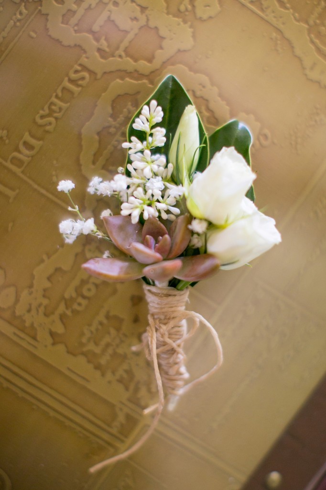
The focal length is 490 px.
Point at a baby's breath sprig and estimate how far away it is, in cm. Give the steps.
Position in the image: (77, 224)
Edges: (59, 182), (84, 234)
Size in the image = √((84 - 59)² + (234 - 182)²) = 58 px
Real size ≈ 2.1 cm
Depth = focal length · real size / size in the image = 490 · 2.1 / 58 = 17.7 cm
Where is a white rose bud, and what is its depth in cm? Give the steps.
Position in the image: (185, 143)
Edges: (181, 183), (191, 105)
Size in the image = √((191 - 181)² + (183 - 105)²) = 79 px
Real size ≈ 2.8 cm
Depth = focal length · real size / size in the image = 490 · 2.8 / 79 = 17.4 cm
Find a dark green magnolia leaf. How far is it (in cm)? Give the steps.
Position in the image: (171, 117)
Edges: (158, 85), (201, 171)
Size in the image = √((201 - 158)² + (171 - 85)²) = 96 px
Real size ≈ 3.7 cm
Depth = focal length · real size / size in the image = 490 · 3.7 / 96 = 18.9 cm
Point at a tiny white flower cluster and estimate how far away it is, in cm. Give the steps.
Position in the image: (144, 173)
Edges: (135, 222), (151, 101)
Size in the image = √((151 - 135)² + (222 - 101)²) = 122 px
Real size ≈ 4.2 cm
Depth = focal length · real size / size in the image = 490 · 4.2 / 122 = 16.9 cm
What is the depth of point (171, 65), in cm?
21.8
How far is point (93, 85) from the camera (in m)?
0.217
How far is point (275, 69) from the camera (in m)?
0.222
